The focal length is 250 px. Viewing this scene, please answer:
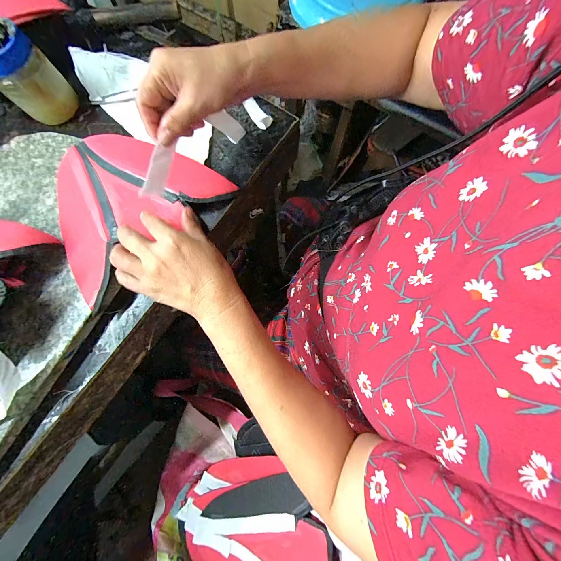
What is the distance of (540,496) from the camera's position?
4.11 inches

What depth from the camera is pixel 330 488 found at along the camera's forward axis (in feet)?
0.71

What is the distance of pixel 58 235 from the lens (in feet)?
1.08

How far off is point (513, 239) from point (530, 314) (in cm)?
4.4

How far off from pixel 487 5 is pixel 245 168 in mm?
278

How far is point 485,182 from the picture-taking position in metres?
0.18

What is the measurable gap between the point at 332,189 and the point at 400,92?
2.795 feet

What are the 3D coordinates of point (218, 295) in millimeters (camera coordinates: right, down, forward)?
(-60, 14, 250)

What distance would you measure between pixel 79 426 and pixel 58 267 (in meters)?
0.21

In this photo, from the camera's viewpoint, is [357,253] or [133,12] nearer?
[357,253]

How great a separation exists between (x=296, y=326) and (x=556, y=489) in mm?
303

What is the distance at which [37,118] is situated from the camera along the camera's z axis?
38.1cm

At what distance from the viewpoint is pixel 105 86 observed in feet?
1.37

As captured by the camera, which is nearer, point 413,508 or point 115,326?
point 413,508

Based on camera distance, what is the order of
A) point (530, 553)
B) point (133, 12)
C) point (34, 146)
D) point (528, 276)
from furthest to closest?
point (133, 12), point (34, 146), point (528, 276), point (530, 553)

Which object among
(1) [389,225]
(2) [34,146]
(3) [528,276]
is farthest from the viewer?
(2) [34,146]

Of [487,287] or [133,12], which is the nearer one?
[487,287]

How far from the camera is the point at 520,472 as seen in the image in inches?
4.51

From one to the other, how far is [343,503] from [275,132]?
43.6 centimetres

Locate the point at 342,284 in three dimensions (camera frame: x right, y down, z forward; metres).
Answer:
(0.076, 0.005, 0.309)

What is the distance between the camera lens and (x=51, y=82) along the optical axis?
360 millimetres

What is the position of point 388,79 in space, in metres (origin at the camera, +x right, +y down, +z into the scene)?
(0.126, -0.234, 0.291)

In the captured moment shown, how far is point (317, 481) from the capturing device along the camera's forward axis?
22.0cm
